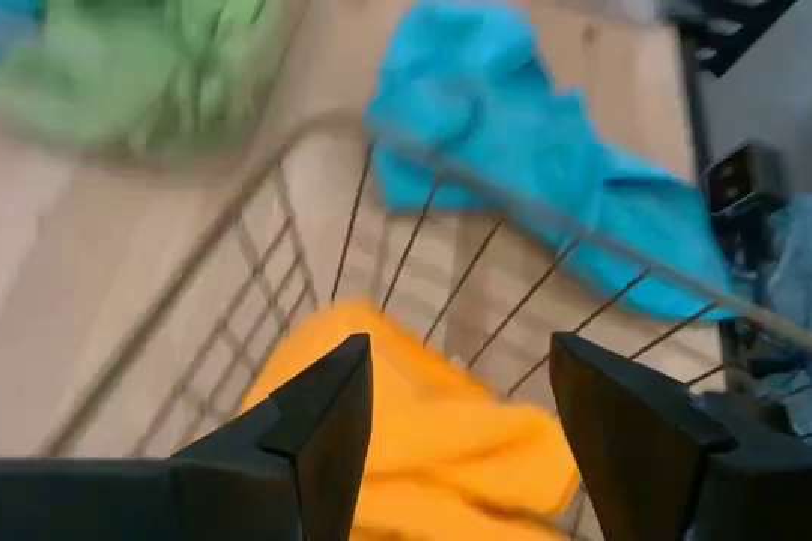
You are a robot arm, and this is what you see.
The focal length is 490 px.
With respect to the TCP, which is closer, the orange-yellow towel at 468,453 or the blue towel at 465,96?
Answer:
the orange-yellow towel
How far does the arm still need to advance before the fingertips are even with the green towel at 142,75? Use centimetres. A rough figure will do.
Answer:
19 centimeters
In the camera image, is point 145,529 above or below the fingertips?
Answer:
below
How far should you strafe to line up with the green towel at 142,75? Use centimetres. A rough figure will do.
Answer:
16 centimeters left
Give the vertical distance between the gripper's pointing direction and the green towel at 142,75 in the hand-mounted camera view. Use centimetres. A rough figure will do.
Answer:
7 centimeters up
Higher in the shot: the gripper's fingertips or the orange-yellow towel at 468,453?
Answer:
the gripper's fingertips
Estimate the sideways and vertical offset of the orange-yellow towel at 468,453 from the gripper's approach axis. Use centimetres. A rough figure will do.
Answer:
1 centimeter right, 10 centimeters down
